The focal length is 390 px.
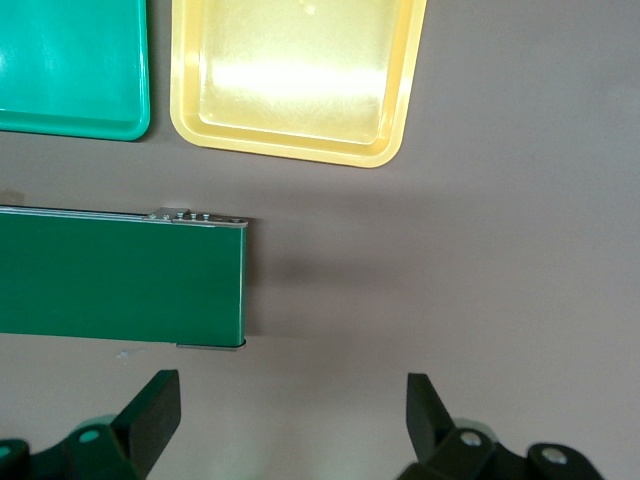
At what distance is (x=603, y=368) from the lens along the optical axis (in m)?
0.569

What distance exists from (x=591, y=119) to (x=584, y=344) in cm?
31.6

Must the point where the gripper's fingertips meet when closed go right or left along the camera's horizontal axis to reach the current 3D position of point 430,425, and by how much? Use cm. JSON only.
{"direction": "right", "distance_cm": 4.3}

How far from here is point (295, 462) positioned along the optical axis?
24.06 inches

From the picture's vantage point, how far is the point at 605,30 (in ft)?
1.447

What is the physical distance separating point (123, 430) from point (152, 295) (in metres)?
0.366

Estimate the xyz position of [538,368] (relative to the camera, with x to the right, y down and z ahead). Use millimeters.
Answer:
(319, 188, 567)

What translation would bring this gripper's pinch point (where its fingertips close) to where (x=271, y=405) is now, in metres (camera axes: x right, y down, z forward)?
(-0.066, 0.187, 0.416)

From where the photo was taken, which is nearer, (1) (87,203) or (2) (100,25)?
(2) (100,25)

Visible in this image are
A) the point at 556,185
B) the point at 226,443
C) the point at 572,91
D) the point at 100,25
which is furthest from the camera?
the point at 226,443

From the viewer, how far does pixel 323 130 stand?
46.8 centimetres

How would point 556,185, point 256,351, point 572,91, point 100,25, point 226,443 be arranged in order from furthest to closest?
point 226,443
point 256,351
point 556,185
point 572,91
point 100,25

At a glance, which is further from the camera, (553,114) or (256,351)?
(256,351)

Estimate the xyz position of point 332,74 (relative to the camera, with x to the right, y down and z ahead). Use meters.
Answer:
(0.011, -0.195, 0.450)

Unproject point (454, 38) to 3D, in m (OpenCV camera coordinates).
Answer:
(0.151, -0.233, 0.441)

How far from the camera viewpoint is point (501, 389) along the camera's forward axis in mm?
577

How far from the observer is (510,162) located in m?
0.482

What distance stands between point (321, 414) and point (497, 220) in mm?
379

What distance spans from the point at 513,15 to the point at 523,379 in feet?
1.605

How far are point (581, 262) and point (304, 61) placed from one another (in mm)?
448

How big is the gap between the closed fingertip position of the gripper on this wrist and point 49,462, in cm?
8.8

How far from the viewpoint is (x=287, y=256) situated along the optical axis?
513mm

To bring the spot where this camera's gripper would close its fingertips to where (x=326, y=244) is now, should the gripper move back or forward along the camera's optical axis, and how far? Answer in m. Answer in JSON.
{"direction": "forward", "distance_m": 0.345}

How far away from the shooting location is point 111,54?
44.0 centimetres

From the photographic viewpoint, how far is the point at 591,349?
55.9 cm

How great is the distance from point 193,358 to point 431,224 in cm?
38.3

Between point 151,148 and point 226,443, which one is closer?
point 151,148
